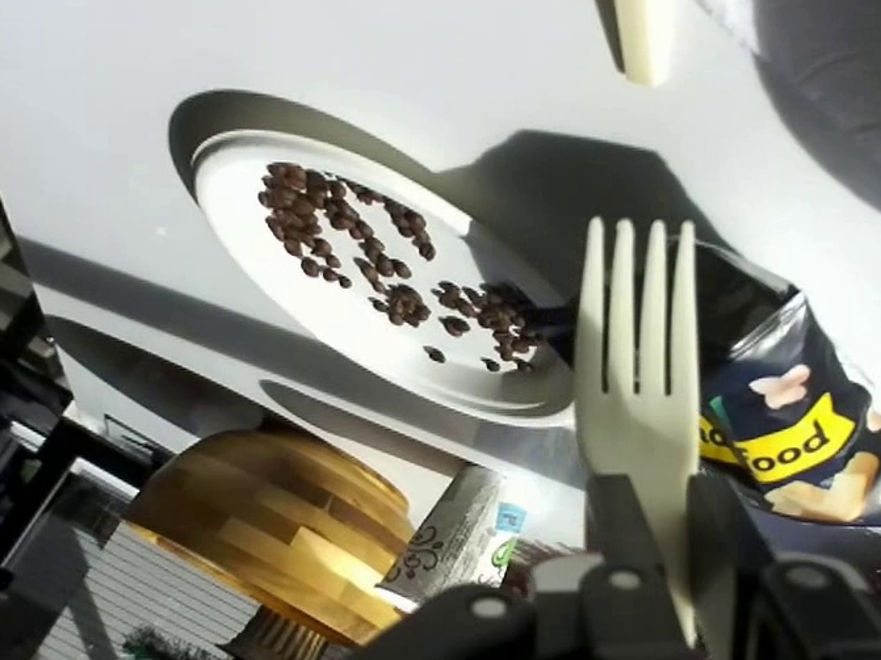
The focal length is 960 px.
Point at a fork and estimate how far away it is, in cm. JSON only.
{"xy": [634, 381], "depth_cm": 18.5}
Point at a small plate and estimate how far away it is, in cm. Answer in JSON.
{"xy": [523, 398], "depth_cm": 50.9}
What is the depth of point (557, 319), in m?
0.343
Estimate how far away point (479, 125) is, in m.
0.340
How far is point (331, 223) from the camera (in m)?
0.455
